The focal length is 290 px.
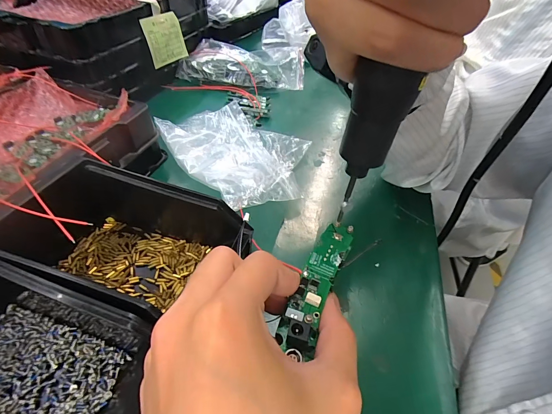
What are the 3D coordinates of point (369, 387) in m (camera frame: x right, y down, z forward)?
(0.071, 0.136, 0.221)

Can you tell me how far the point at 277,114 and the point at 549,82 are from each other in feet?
1.208

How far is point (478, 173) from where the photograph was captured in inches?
10.04

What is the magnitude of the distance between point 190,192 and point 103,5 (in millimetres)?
447

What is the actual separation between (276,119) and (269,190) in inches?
8.35

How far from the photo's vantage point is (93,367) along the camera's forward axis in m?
0.210

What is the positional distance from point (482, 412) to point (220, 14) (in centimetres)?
80.9

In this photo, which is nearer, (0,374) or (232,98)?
(0,374)

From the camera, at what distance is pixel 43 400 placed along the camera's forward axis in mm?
195

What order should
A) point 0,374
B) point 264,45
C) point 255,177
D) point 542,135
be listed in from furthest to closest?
point 264,45
point 255,177
point 542,135
point 0,374

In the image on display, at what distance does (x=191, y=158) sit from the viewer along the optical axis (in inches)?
14.79

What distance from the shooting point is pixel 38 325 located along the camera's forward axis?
0.726 feet

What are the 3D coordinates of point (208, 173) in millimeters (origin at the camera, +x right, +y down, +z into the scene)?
(-81, -39, 351)

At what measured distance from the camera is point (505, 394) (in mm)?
242

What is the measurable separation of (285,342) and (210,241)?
0.151 m

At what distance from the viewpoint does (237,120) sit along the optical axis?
0.430 meters

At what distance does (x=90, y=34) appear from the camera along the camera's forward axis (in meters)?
0.383

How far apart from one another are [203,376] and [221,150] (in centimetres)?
33.3

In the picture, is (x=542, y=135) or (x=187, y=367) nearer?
(x=187, y=367)

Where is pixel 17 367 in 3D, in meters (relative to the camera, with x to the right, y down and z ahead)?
(-0.181, 0.112, 0.206)

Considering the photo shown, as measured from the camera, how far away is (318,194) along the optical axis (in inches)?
14.37

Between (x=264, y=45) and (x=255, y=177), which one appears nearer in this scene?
(x=255, y=177)

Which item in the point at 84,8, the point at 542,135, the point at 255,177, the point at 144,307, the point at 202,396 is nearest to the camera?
the point at 202,396
